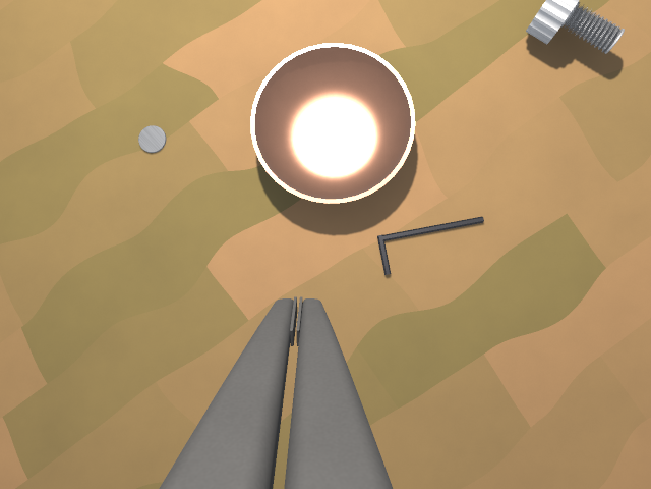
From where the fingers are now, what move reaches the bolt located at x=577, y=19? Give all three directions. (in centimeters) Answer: You'd move 18.4 cm to the right, 7.0 cm up and 28.2 cm forward.
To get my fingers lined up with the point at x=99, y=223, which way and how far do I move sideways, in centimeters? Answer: Looks like 16.8 cm to the left.
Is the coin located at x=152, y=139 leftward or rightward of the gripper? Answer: Pretty sure it's left.
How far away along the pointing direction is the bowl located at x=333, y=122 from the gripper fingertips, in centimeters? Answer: 27.7 cm in the pointing direction.
